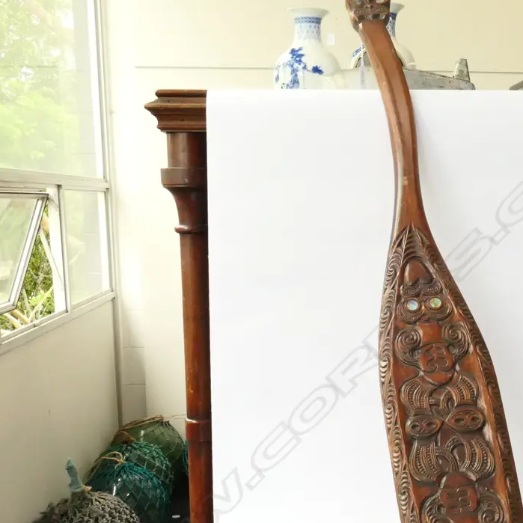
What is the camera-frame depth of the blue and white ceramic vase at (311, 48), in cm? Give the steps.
Opposite edges: (306, 7), (306, 89)
True size across the view: about 17.5 cm
Size in the image = 89 - 7 = 82 px
Focal length: about 940 px
Depth = focal length * true size / size in the image = 940 * 17.5 / 82 = 200.6 cm
